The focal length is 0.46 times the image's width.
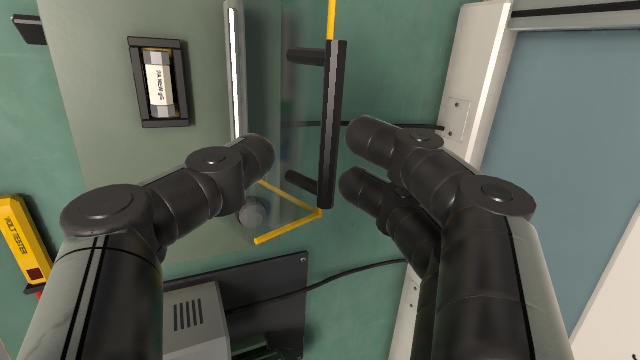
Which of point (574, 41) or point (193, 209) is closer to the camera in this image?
point (193, 209)

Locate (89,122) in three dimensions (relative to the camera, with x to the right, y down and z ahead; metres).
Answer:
(-0.212, -0.053, 0.283)

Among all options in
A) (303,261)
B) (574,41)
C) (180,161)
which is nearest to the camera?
(180,161)

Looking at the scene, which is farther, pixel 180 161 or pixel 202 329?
pixel 202 329

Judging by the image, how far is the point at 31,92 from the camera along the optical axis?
0.33 metres

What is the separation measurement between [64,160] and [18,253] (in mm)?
120

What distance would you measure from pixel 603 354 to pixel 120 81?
65.0 cm

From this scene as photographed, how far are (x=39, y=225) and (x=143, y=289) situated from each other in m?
0.44

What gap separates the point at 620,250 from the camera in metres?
0.37

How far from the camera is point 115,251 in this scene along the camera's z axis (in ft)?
0.22

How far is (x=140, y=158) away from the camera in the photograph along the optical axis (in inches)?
12.30

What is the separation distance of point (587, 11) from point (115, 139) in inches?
21.23

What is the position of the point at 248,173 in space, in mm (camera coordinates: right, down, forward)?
(-26, -2, 110)

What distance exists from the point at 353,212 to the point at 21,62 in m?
0.49

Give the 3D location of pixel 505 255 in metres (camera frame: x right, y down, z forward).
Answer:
(0.034, 0.014, 0.057)

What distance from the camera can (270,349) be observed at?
55.6cm

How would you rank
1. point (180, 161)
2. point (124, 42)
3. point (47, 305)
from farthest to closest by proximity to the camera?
point (180, 161) > point (124, 42) > point (47, 305)

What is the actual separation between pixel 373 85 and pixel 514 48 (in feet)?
0.70

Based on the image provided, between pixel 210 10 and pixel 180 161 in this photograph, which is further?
pixel 180 161

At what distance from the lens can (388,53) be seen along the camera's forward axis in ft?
1.59

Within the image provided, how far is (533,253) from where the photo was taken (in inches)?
2.33

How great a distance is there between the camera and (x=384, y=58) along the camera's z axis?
48.5cm

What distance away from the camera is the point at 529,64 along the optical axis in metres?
0.45
